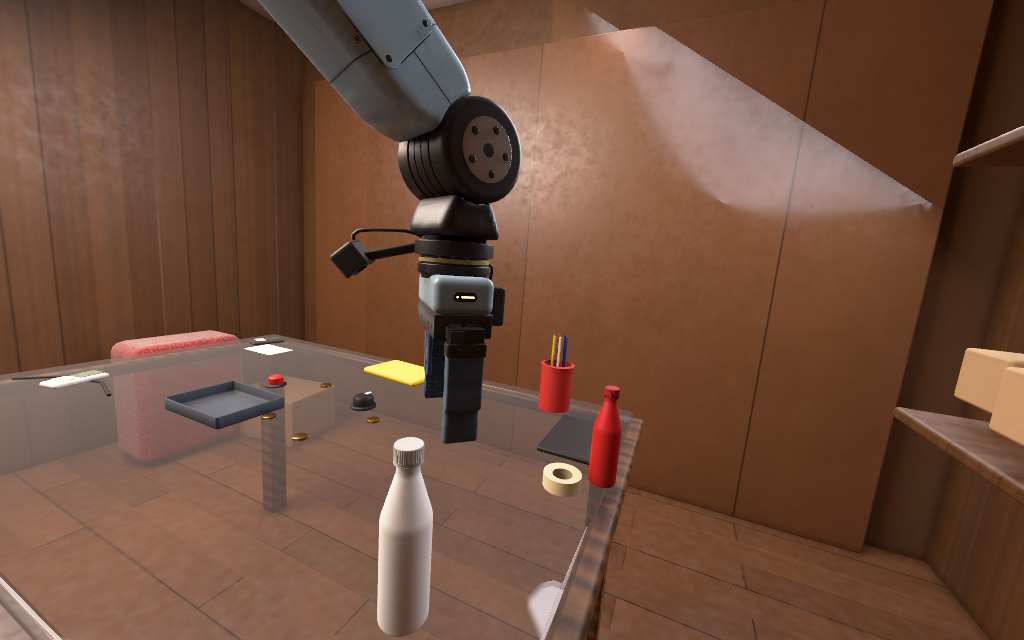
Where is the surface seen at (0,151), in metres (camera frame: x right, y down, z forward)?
(-2.228, -0.734, 1.669)

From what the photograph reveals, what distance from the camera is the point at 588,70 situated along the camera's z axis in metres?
1.93

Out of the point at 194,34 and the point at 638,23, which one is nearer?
the point at 638,23

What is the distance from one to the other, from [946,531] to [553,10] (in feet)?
9.92

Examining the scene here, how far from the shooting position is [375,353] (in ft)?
8.94

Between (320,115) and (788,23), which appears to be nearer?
(788,23)

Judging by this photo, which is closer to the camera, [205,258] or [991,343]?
[991,343]

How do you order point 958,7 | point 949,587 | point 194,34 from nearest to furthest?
point 958,7 < point 949,587 < point 194,34

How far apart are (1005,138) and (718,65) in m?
1.25

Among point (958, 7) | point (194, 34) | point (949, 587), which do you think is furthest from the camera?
point (194, 34)

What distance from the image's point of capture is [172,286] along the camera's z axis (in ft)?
7.53

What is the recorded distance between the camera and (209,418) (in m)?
0.79

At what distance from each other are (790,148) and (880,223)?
46.1cm

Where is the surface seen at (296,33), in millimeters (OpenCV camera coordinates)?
(-142, -189, 252)

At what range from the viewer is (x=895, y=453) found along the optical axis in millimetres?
1679

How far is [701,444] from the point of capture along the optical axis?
6.256ft

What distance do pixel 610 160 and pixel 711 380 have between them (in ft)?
3.92

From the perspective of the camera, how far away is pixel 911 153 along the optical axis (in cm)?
148.0

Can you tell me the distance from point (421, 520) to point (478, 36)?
8.670 feet

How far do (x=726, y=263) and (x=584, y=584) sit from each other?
167.3cm

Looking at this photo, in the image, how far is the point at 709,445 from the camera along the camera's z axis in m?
1.89

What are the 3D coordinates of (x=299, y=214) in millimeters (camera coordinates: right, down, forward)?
(-1648, -818, 2973)

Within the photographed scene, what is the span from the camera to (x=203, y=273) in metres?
2.43
